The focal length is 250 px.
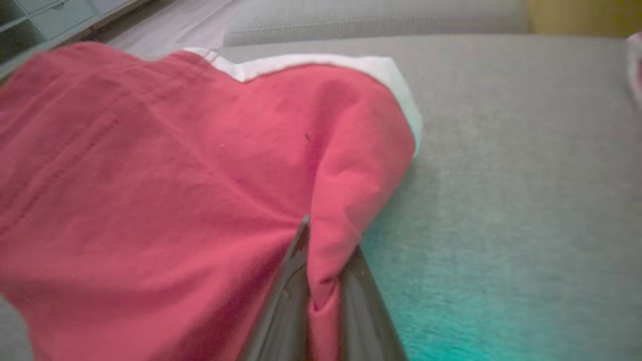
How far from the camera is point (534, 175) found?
112 mm

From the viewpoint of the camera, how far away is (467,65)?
0.180m

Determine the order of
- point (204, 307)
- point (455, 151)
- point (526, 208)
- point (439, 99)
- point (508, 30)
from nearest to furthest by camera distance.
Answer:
point (204, 307) → point (526, 208) → point (455, 151) → point (439, 99) → point (508, 30)

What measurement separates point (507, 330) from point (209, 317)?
0.324 feet

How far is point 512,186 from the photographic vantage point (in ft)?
0.361

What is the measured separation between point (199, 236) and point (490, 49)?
0.812 feet

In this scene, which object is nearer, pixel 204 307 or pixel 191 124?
pixel 204 307

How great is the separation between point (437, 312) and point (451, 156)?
0.077 metres

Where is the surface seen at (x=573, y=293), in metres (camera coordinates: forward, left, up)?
(0.083, -0.089, -0.033)

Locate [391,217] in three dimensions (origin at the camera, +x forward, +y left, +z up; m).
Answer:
(0.111, -0.031, -0.008)

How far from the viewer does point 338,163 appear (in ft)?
0.274

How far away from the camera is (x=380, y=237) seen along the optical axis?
0.106 m

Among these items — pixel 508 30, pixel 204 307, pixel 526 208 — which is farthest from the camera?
pixel 508 30

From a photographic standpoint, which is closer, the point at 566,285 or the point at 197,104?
the point at 566,285

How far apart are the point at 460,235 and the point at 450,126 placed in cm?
6.9

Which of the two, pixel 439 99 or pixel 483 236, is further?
pixel 439 99

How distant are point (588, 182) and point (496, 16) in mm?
399

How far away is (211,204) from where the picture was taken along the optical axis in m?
0.103

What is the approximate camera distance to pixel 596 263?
8.7cm

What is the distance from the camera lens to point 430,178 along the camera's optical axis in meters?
0.119

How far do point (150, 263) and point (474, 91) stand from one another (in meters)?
0.199

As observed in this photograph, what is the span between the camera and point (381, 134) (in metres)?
0.089

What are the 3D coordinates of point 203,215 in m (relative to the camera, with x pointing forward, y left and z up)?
(0.101, 0.049, -0.006)
